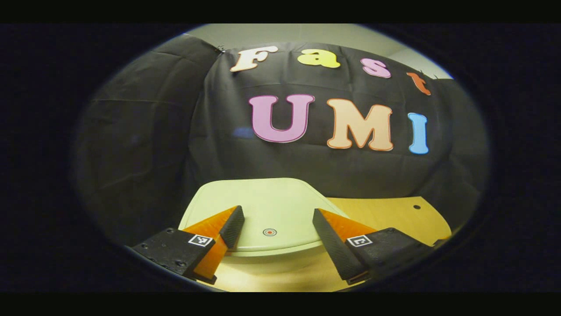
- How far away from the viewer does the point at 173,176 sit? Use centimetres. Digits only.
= 54.8
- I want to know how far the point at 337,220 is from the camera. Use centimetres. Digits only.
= 10.9
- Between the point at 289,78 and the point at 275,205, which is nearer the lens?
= point at 275,205
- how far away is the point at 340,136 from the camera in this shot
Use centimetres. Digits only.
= 58.2
